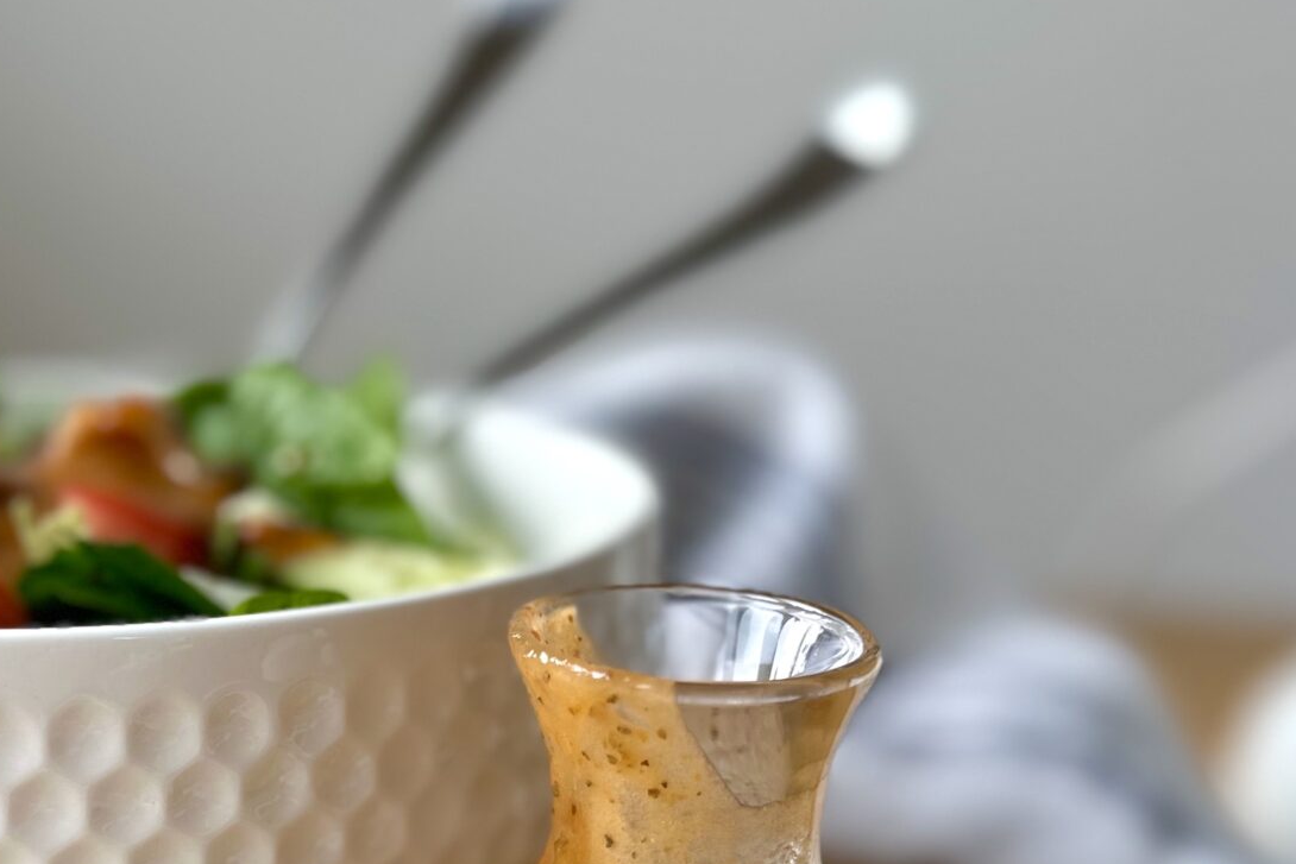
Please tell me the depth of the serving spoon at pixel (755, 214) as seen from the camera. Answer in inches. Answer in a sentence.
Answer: The serving spoon at pixel (755, 214) sits 22.2 inches from the camera.
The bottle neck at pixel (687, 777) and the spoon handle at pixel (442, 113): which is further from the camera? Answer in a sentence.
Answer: Of the bottle neck at pixel (687, 777) and the spoon handle at pixel (442, 113), the more remote from the camera is the spoon handle.
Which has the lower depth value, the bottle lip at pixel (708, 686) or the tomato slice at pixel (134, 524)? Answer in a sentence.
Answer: In this photo, of the bottle lip at pixel (708, 686) and the tomato slice at pixel (134, 524), the one closer to the camera is the bottle lip.
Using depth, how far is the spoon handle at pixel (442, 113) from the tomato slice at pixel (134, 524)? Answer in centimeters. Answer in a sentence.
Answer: A string stretched from the spoon handle at pixel (442, 113) to the tomato slice at pixel (134, 524) would measure 14.4 centimeters.
